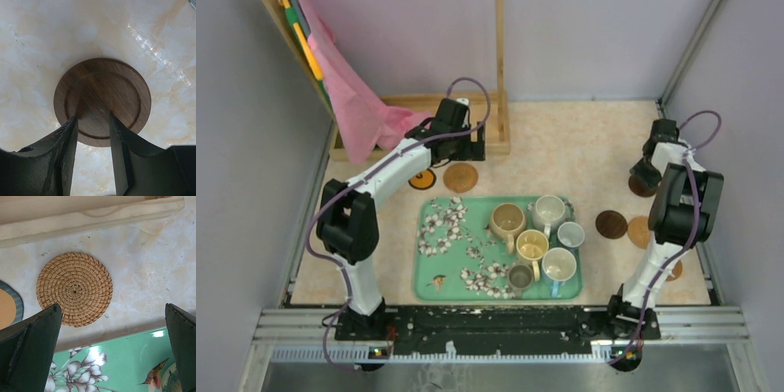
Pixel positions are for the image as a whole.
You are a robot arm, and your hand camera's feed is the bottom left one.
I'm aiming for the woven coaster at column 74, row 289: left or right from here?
Left, as far as I can tell.

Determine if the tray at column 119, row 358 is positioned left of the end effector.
No

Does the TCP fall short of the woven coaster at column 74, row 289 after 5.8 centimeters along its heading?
Yes

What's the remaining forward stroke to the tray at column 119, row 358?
The tray at column 119, row 358: 0.5 inches.

